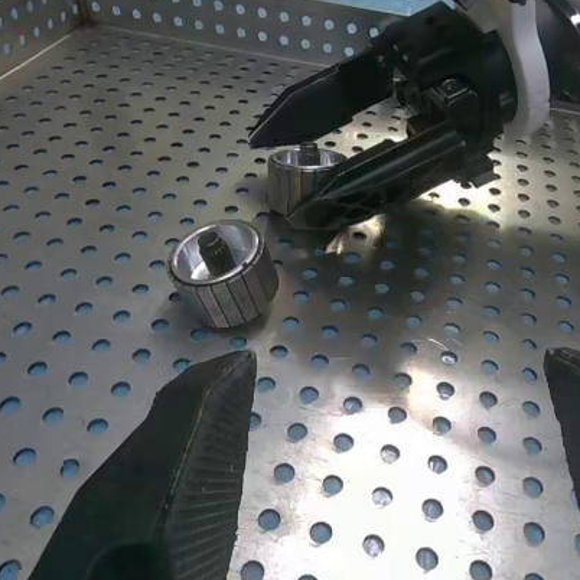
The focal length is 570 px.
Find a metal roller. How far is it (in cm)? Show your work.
Position in the image: (222, 271)
Opposite edges: (182, 295), (268, 252)
Size in the image = sqrt((268 - 182)^2 + (295 - 252)^2) = 96 px
Actual size ≈ 3.2 cm
Distance = focal length * actual size / size in the image = 570 * 3.2 / 96 = 19.0 cm
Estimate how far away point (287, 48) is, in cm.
36.1
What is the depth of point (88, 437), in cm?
17.0
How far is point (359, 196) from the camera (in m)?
0.224
